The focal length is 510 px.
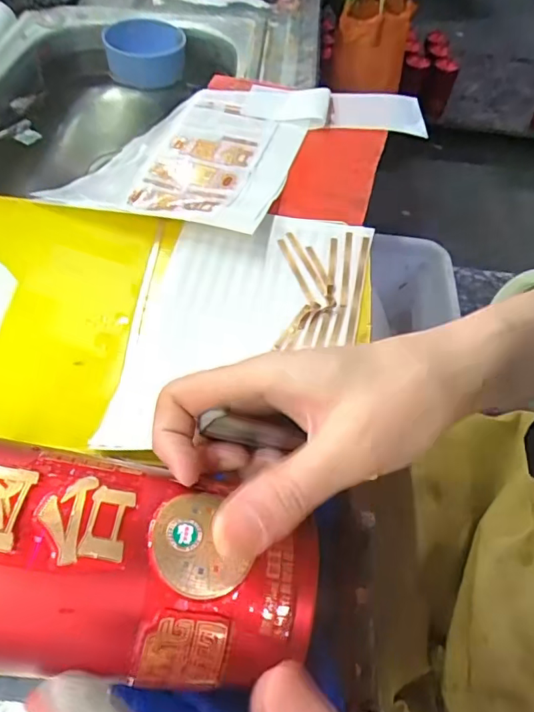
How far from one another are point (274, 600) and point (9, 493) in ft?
0.335

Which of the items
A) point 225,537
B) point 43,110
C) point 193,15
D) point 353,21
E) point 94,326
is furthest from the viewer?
point 353,21

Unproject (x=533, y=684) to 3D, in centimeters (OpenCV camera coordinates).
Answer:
(13.7, 16.8, 26.0)

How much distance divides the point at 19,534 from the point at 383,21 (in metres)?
1.061

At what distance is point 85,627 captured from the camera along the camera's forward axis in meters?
0.178

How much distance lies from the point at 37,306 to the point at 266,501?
306 mm

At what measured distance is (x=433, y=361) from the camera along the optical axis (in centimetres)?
20.1

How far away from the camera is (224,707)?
195 millimetres

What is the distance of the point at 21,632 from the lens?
17.7cm

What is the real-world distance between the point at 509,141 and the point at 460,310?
3.128 ft

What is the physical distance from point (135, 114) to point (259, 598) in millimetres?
732

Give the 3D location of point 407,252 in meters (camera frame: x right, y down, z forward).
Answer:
(0.321, -0.236, 1.156)

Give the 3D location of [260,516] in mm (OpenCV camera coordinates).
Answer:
(-2, 55, 174)

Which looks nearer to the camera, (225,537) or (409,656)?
(225,537)

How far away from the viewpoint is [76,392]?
1.172ft

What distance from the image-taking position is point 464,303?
1267mm

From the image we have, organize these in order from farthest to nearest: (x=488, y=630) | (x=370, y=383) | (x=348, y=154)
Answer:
1. (x=348, y=154)
2. (x=488, y=630)
3. (x=370, y=383)

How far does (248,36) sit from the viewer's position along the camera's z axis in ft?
2.303

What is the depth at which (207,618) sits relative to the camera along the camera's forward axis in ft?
0.583

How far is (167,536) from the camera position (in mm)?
183

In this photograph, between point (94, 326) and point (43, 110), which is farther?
point (43, 110)

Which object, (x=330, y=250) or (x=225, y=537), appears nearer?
(x=225, y=537)

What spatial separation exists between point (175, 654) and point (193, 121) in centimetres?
52.8
